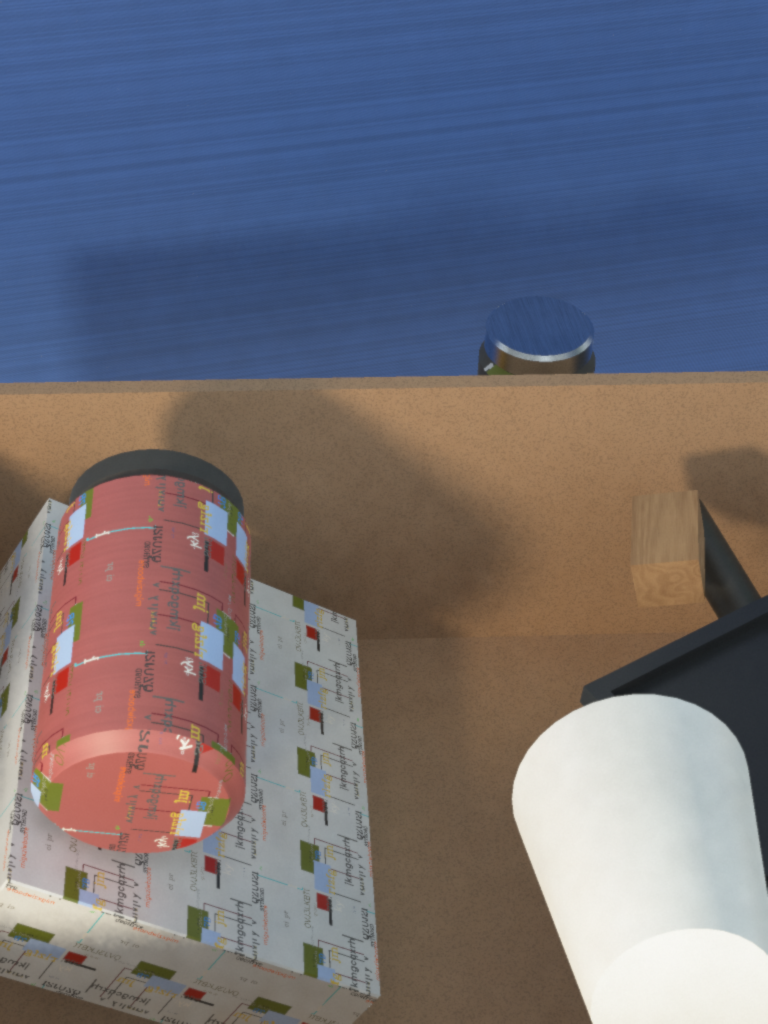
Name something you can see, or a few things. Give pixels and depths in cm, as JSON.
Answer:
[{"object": "block", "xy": [667, 549], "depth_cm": 87.1}, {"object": "jar", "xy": [146, 656], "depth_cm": 74.1}]

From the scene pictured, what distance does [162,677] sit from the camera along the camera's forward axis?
736 millimetres

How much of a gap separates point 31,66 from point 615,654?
43.6 cm

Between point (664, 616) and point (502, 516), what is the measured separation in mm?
116

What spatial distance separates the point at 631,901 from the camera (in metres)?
0.65

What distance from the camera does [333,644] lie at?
0.94m

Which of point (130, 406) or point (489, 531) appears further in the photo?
point (489, 531)

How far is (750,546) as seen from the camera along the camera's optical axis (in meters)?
1.00

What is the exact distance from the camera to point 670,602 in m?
0.88

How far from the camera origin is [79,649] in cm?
75.0

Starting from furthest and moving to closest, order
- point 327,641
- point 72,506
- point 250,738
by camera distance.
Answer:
1. point 327,641
2. point 250,738
3. point 72,506

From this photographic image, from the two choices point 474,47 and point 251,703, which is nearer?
point 251,703

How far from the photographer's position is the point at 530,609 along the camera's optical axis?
3.342 ft

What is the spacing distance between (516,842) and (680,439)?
0.21 metres

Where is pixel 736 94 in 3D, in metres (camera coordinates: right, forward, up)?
(0.209, 1.155, 0.248)

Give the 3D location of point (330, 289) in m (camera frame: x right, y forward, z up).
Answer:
(-0.032, 1.171, 0.134)

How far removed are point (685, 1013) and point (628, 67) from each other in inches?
25.04

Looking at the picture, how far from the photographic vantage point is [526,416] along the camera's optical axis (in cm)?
93.2
